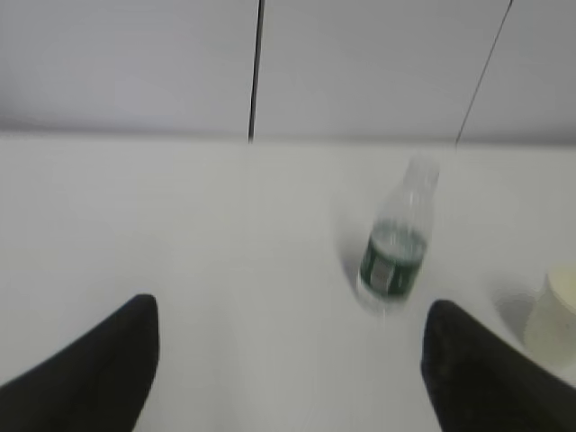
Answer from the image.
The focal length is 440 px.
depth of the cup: 16 inches.
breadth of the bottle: 2 inches.
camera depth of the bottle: 17 inches.
